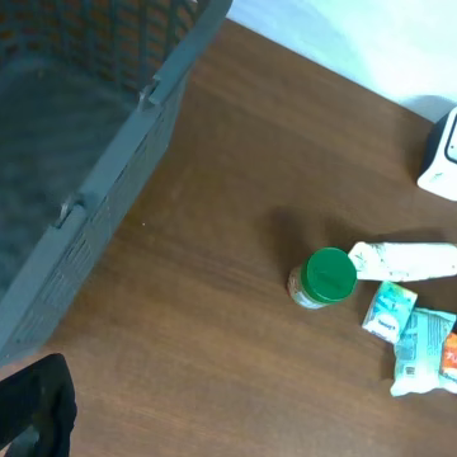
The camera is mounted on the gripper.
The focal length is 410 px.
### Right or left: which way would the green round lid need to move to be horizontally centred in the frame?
left

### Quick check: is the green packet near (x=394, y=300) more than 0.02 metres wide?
yes

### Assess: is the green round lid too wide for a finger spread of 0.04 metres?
yes

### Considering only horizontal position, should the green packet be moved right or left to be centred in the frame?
left

